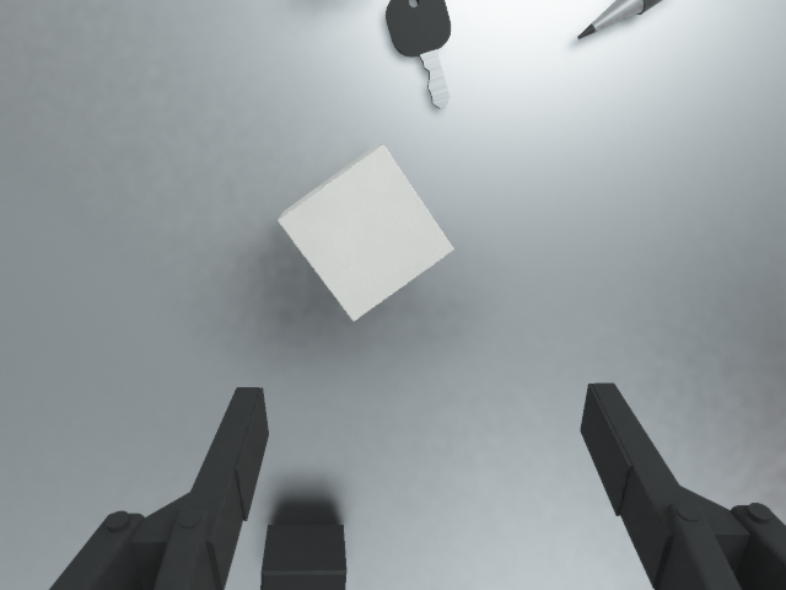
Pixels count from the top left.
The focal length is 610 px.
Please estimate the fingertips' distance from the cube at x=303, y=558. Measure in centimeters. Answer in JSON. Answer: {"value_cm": 12.2}
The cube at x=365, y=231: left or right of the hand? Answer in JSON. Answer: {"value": "left"}
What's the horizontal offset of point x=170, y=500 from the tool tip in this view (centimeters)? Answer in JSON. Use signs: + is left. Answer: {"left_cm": 10.9}
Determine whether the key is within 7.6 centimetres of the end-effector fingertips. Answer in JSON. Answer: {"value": false}
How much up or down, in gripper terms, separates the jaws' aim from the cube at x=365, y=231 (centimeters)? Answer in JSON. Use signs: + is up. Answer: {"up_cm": 3.2}
